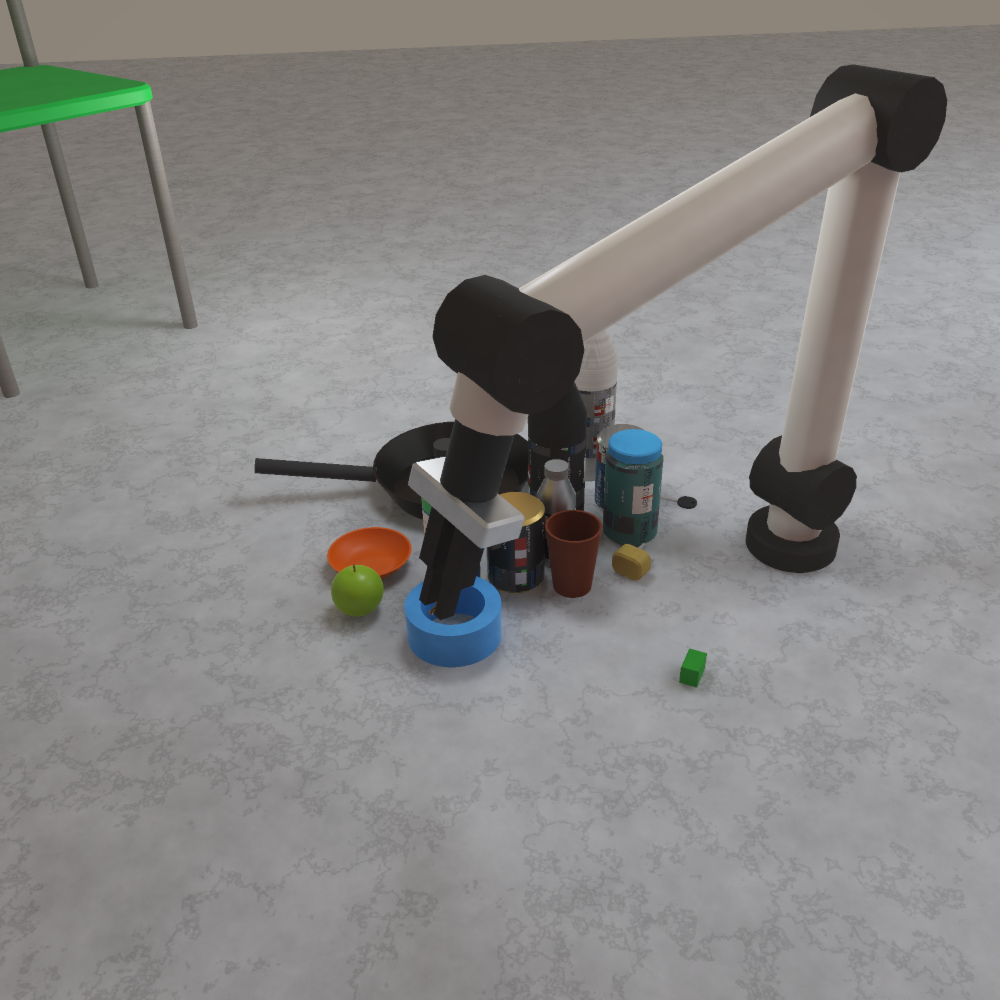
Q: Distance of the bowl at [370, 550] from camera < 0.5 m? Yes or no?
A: no
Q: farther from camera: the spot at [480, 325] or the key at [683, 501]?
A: key at [683, 501]
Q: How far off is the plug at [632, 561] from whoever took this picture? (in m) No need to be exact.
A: 1.2
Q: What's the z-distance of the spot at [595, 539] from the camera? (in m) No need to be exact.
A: 1.1
